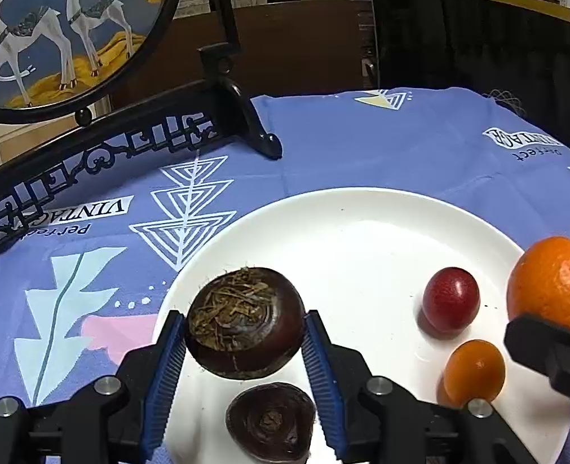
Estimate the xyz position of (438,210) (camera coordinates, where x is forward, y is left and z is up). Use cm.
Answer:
(25.6, -12.3, 1.7)

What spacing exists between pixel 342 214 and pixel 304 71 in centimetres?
90.4

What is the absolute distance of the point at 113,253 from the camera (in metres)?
0.288

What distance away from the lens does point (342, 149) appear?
403 mm

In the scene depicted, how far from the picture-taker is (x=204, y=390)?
0.562 feet

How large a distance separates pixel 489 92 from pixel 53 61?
4.081ft

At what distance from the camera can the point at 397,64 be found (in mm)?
965

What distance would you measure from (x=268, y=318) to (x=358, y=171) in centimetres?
28.4

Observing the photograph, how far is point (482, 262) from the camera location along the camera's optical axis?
0.229 m

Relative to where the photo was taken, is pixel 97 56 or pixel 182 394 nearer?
pixel 182 394

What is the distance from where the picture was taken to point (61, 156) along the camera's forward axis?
309 millimetres

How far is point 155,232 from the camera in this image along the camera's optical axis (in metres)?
0.307

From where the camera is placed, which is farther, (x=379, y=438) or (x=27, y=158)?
(x=27, y=158)

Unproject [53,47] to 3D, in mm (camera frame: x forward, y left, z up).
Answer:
(251, 224, 187)

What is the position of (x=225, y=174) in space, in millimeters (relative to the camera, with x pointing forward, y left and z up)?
(385, 66, 66)

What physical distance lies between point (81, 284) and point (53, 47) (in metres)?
0.238

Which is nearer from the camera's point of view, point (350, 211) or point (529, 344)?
point (529, 344)

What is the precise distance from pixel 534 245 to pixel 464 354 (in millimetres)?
82

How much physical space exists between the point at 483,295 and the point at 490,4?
113.7 centimetres

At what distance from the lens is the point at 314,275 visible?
0.245 m

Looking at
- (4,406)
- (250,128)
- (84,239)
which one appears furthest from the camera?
(250,128)

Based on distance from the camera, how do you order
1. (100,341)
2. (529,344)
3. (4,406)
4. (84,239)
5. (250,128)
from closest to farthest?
(4,406) → (529,344) → (100,341) → (84,239) → (250,128)

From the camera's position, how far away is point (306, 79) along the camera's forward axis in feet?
3.422
